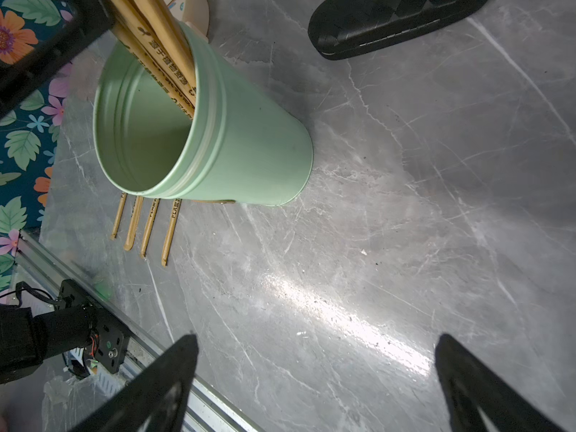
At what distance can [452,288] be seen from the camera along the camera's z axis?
20.7 cm

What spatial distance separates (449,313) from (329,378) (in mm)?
137

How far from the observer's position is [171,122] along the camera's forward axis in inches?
8.30

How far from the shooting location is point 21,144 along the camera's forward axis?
556 mm

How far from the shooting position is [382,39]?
0.722 ft

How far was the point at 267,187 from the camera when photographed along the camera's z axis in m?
0.22

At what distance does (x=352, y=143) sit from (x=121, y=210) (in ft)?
1.29

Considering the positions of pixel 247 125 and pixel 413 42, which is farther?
pixel 413 42

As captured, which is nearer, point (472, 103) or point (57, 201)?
point (472, 103)

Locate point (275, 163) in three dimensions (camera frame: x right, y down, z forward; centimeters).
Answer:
(-0.9, -4.2, 21.0)

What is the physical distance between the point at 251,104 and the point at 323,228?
5.57 inches

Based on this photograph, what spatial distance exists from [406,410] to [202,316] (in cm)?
26.0

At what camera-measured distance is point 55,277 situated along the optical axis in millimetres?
522

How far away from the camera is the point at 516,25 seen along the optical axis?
7.36 inches

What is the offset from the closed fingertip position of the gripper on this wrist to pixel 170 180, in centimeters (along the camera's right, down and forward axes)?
(-7.4, -6.8, 4.6)

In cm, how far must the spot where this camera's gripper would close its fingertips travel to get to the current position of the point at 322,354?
19.2

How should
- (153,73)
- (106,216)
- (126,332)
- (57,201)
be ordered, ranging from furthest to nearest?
(57,201)
(106,216)
(126,332)
(153,73)

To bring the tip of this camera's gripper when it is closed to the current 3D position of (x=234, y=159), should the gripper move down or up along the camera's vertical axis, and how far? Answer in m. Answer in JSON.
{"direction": "up", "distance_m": 0.085}

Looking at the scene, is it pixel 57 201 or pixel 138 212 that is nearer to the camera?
pixel 138 212

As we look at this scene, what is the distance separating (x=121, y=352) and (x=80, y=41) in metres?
0.43

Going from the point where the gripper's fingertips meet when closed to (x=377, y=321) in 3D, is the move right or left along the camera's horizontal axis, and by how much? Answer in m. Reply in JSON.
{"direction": "right", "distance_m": 0.081}

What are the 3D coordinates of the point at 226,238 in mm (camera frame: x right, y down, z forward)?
(-78, 26, 326)

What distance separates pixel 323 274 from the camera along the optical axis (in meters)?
0.26

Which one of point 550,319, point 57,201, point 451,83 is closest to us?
point 550,319

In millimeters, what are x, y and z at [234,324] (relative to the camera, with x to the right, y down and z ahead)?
(-66, 128, 318)

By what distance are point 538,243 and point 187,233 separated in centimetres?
38.8

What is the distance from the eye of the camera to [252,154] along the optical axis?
7.13 inches
